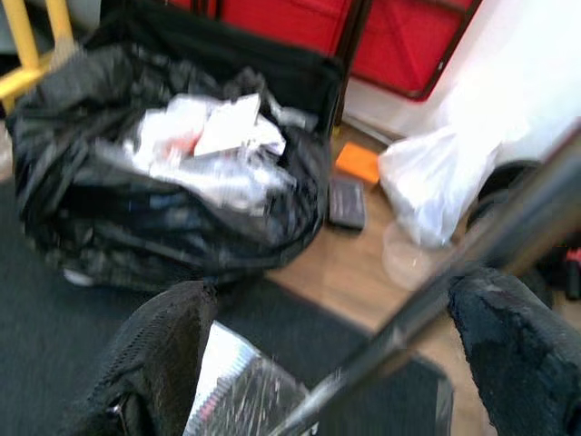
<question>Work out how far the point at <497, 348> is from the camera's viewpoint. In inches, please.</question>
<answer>About 3.1 inches.</answer>
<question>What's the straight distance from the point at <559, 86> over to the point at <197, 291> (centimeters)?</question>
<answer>About 111.0 centimeters.</answer>
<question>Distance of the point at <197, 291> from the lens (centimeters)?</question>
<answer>About 9.0 centimeters.</answer>
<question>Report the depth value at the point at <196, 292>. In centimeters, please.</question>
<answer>About 9.0 centimeters.</answer>
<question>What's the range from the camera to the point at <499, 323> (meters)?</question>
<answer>About 0.077 meters.</answer>
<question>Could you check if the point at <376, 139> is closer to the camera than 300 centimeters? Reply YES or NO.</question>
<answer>YES.</answer>
